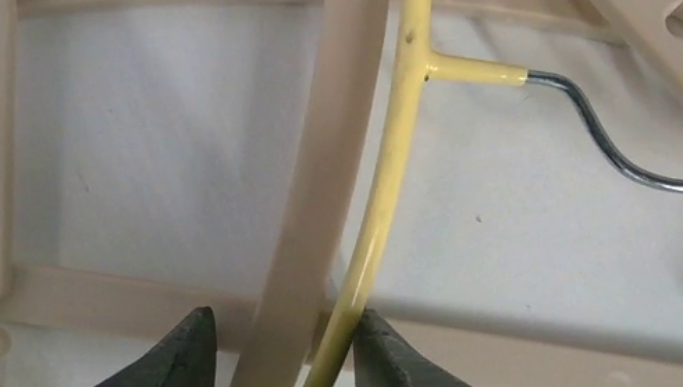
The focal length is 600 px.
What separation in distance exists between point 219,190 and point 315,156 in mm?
36

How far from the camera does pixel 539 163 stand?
16.8 cm

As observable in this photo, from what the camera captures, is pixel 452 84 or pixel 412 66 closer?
pixel 412 66

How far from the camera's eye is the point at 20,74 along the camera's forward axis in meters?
0.161

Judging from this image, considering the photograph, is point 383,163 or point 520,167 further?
point 520,167

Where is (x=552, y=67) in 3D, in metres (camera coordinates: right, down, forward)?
(0.056, -0.033, 0.170)

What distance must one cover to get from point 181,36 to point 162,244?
5.7cm

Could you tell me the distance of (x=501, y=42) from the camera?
0.170 meters

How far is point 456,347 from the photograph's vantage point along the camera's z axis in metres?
0.159

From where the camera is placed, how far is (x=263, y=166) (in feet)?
0.532

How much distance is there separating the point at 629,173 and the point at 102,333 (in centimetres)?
14.4

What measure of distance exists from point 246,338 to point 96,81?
0.271 feet

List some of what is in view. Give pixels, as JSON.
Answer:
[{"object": "yellow hanger", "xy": [399, 124]}]

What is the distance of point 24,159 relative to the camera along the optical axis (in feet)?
0.519

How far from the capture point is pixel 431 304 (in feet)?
0.532

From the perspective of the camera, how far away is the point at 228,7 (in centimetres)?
16.5

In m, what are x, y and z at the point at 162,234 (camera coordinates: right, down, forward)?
(-0.049, 0.011, 0.159)
